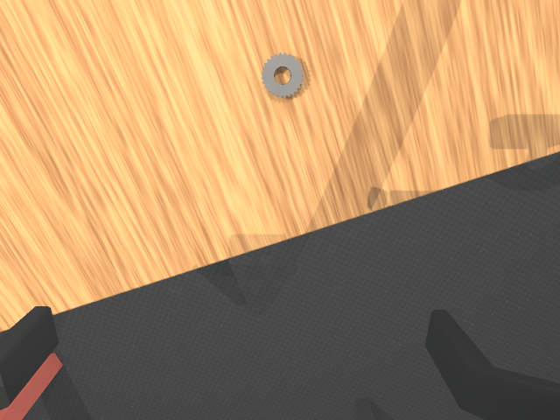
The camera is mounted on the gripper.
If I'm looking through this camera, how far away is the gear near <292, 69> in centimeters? roughly 35.1 cm
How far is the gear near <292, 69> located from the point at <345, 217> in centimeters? roughly 16.7 cm
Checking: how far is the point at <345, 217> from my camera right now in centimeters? roughly 41.7 cm
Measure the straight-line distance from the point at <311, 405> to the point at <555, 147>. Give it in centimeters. roughly 140.9 cm
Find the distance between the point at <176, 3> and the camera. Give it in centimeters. roughly 34.6 cm
